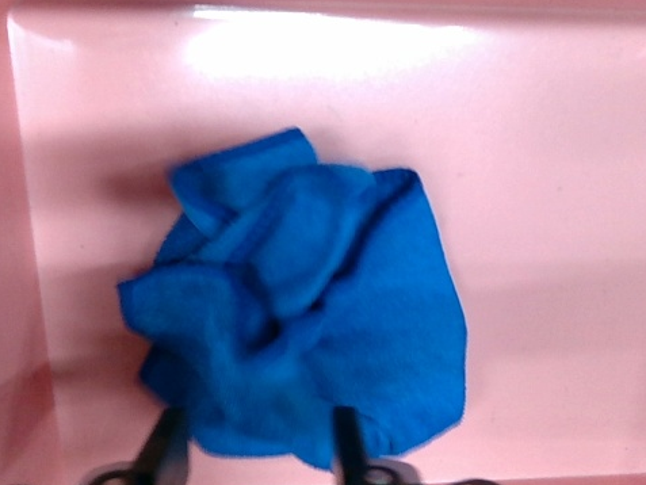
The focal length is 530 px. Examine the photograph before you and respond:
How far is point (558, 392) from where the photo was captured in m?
0.256

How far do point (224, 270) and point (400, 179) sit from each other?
0.079m

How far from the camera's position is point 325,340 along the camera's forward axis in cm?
20.9

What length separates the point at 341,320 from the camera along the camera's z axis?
8.27 inches

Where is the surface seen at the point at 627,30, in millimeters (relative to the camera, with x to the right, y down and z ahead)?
(118, -82, 209)

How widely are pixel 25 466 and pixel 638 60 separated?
293 millimetres

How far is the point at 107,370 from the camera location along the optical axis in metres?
0.225

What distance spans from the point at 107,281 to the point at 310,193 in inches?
3.64

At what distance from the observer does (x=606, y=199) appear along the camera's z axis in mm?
229

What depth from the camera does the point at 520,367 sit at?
0.249 m

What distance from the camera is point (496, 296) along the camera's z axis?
237 mm

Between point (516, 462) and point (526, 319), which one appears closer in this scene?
point (526, 319)

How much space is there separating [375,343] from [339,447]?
0.083m

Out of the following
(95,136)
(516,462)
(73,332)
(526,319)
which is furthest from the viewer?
(516,462)

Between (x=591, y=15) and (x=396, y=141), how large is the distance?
3.37 inches

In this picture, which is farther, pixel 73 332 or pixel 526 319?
pixel 526 319

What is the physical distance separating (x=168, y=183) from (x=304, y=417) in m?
0.107

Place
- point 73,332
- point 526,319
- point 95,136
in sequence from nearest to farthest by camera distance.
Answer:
point 95,136, point 73,332, point 526,319

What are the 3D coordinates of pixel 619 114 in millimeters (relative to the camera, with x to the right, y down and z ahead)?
(120, -52, 219)

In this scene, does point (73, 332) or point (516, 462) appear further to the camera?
point (516, 462)

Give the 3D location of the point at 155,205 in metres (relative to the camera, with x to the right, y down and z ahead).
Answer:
(-0.067, -0.015, 0.206)

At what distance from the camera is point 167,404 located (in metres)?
0.223

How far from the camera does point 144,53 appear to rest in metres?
0.189
